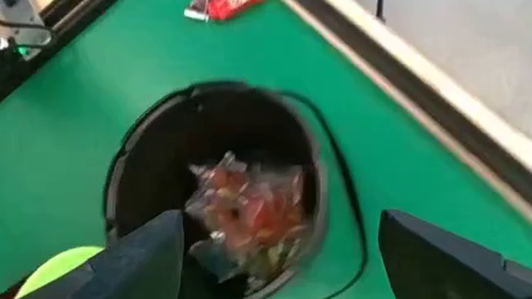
- find the forward offset of the black bucket near (216, 118) from the fingertips along the gripper's axis
Give it in mm.
- around 253 mm
- Sideways and up-down adjustment to point the claw at the red wrapper near (225, 5)? Give it in mm.
- left by 42 mm, up by 59 mm
- Along the approach axis, how far is the red wrapper near (225, 5) ahead of the jaws? Give it in mm.
- around 443 mm
- In which direction and by how much should the end effector translate sideways to align with the black bucket near (216, 118)? Give it in mm.
- left by 41 mm
